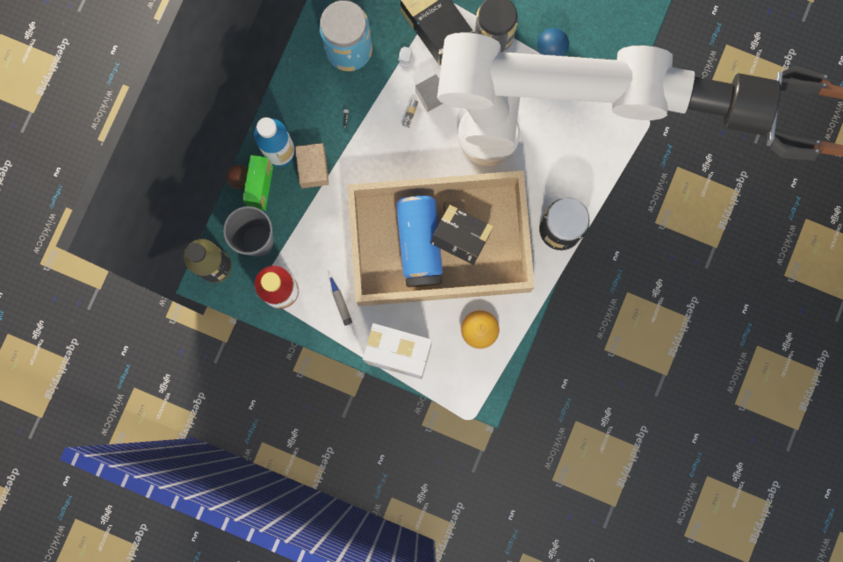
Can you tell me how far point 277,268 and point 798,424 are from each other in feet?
4.862

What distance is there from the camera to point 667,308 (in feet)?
9.160

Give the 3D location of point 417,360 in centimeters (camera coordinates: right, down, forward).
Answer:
(-0.6, 12.5, 180.5)

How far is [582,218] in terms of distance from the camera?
1888 millimetres

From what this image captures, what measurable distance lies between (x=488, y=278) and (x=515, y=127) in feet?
0.908

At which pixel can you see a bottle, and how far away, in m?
(207,261), 1.852 m

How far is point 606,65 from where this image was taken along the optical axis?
1671mm

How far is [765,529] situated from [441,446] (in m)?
0.797

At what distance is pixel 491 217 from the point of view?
2001mm

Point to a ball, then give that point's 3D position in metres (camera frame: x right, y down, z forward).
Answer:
(553,42), at (0.229, -0.413, 1.983)

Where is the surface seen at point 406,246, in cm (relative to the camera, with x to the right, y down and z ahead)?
(-2.6, -5.9, 193.4)

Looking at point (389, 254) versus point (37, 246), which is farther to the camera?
point (37, 246)

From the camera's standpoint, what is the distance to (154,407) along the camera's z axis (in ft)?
9.083

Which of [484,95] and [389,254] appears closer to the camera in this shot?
[484,95]

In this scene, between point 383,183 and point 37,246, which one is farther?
point 37,246

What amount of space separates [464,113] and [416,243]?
25.4cm

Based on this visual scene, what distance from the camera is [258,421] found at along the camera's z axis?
276.3 cm

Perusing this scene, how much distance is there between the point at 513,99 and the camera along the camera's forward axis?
185.7 centimetres

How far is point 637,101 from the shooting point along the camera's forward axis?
65.41 inches
